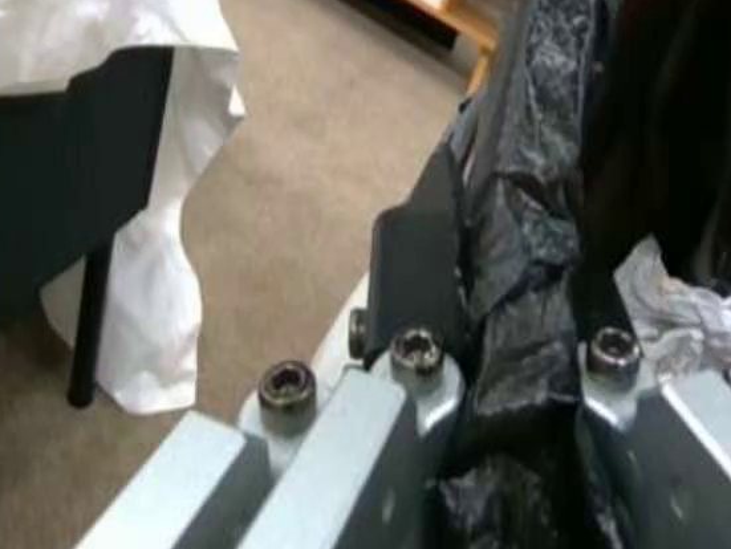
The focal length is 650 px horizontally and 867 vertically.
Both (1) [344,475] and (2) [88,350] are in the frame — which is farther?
(2) [88,350]

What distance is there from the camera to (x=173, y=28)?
56.1cm

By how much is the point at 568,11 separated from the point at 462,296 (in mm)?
48

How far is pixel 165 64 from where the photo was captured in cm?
61.0

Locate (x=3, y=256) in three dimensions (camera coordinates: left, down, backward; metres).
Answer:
(0.281, -0.012, -0.525)

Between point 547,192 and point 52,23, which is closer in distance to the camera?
point 547,192

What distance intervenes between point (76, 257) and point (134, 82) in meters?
0.14

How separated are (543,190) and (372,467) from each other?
0.166ft

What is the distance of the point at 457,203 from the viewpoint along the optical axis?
0.403 feet

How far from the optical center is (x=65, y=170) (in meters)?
0.55

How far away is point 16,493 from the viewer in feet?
2.22

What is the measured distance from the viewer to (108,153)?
59.1 centimetres

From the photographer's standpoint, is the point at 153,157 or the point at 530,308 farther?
the point at 153,157

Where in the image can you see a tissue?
[706,320]

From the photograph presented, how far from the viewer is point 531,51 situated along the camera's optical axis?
0.385 feet

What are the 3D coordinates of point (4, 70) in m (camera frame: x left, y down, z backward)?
(0.220, -0.094, -0.404)

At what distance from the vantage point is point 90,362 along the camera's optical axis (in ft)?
2.45

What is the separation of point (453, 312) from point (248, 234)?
1004mm
